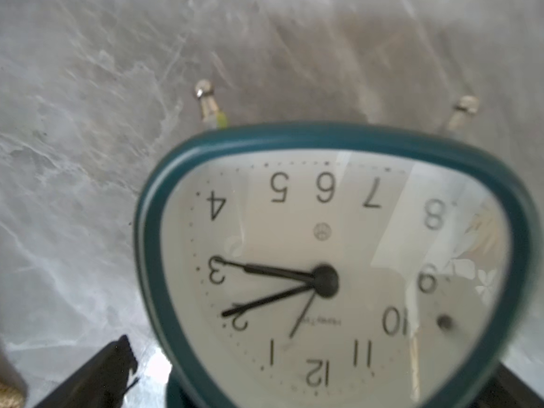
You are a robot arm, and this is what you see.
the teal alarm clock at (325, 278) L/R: right
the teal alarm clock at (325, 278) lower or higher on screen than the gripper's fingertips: higher
